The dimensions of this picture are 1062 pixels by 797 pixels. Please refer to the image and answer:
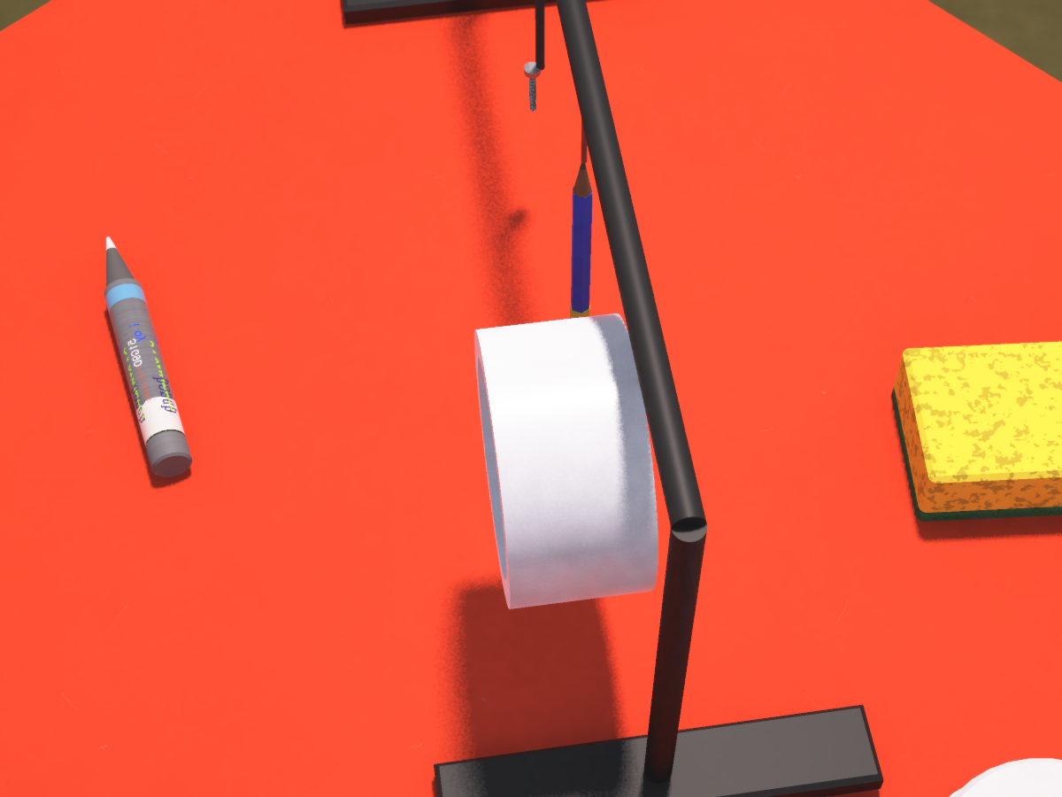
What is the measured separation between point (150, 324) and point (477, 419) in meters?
0.147

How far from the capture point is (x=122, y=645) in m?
0.676

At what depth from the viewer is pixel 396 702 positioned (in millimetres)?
662

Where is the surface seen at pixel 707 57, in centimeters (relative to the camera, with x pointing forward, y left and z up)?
(85.3, -8.6, 16.6)

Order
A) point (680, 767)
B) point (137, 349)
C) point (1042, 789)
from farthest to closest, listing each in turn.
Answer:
point (137, 349), point (680, 767), point (1042, 789)

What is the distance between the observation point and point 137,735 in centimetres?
65.5

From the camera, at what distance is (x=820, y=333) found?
758 millimetres

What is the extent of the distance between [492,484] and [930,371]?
0.643 ft

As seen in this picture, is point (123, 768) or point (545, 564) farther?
point (123, 768)

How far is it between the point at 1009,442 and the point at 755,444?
10.2 cm

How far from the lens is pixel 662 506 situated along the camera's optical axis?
0.709 metres

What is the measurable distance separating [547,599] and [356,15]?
394 mm

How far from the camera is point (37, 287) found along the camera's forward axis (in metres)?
0.776

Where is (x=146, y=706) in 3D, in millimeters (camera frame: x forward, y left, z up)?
(662, 145, -116)

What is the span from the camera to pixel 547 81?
2.770 feet

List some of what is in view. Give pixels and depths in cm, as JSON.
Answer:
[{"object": "pencil", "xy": [581, 244], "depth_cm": 66.1}, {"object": "marker", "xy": [144, 369], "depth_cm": 73.0}]

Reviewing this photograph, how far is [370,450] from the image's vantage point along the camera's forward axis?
72.6 centimetres

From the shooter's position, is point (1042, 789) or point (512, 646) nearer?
point (1042, 789)
